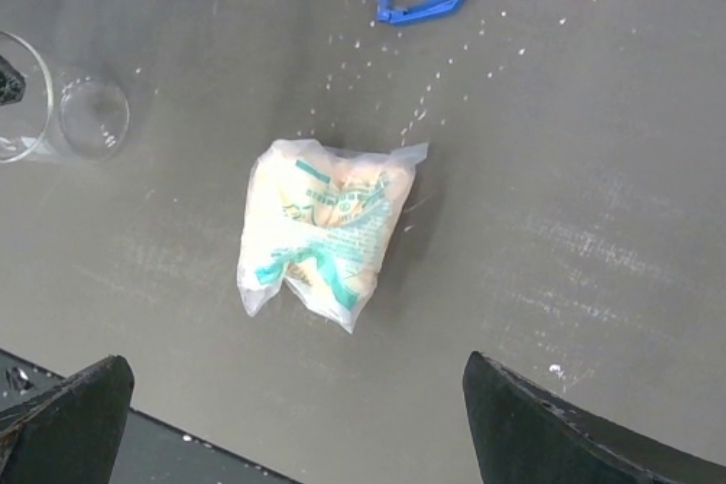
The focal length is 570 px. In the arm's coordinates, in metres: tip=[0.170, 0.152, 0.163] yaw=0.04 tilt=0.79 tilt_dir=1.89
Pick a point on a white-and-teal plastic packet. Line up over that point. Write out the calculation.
White-and-teal plastic packet: pixel (326, 205)
Where the gripper would land: (370, 300)
Gap right in the image ≈ -0.022 m
Gap up in the image ≈ 0.046 m
Image right, in the arm's axes = (cos(yaw), sin(yaw)) = (cos(0.04), sin(0.04)) = (0.999, 0.040)
Image up, in the arm's axes = (-sin(yaw), cos(yaw)) = (-0.040, 0.999)
Move = gap right × image right + gap up × image up = -0.022 × (0.999, 0.040) + 0.046 × (-0.040, 0.999) = (-0.024, 0.045) m
Goal = tip + move = (0.170, 0.152) + (-0.024, 0.045) = (0.146, 0.197) m
Length of the move = √((-0.024)² + 0.045²) = 0.051 m
Lined up to begin with (within 0.02 m)? 0.051 ≥ 0.02, so no
